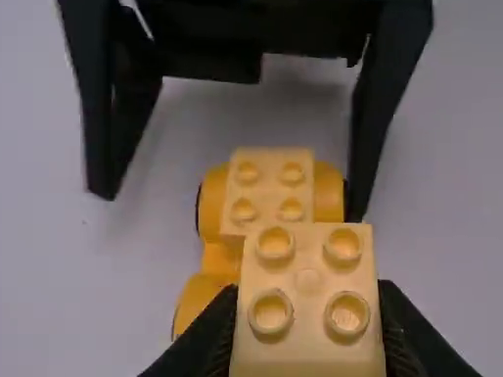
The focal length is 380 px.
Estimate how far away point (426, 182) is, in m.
0.188
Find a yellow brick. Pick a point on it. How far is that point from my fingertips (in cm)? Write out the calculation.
Where the fingertips would meet: pixel (309, 304), depth: about 9.5 cm
Yellow brick: pixel (309, 328), depth: about 7.9 cm
Forward = object depth - fingertip depth = 7.9 - 9.5 = -1.6 cm
Right of the fingertips: about 0.0 cm
Down from the fingertips: about 0.0 cm
Total distance = sqrt(forward^2 + right^2 + down^2) = sqrt((-1.6)^2 + 0.0^2 + 0.0^2) = 1.6 cm
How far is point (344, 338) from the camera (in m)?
0.077
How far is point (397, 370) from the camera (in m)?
0.070
